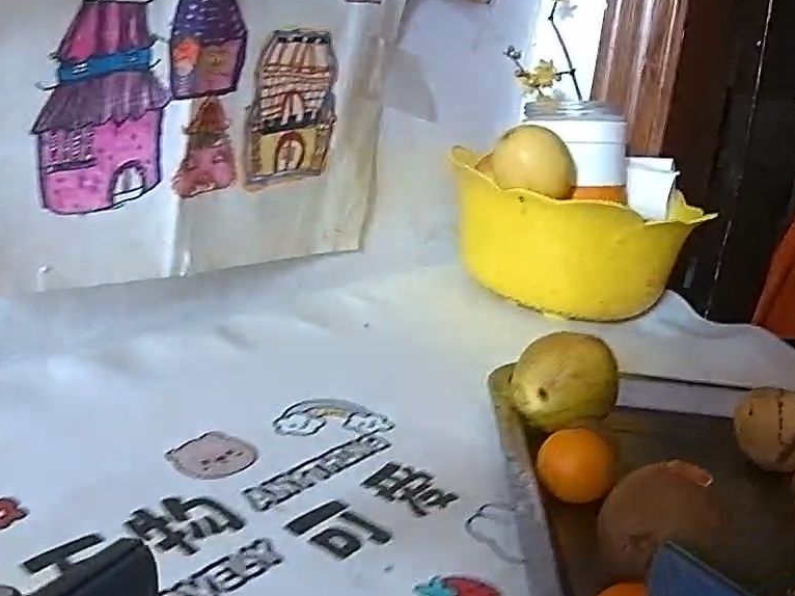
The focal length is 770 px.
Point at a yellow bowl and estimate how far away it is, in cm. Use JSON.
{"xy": [577, 261], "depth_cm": 53.4}
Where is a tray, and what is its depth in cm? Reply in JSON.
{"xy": [663, 420], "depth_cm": 43.3}
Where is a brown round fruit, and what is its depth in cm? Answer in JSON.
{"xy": [657, 504], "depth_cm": 26.0}
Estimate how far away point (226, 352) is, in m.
0.428
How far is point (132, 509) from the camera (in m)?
0.279
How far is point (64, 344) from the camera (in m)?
0.389
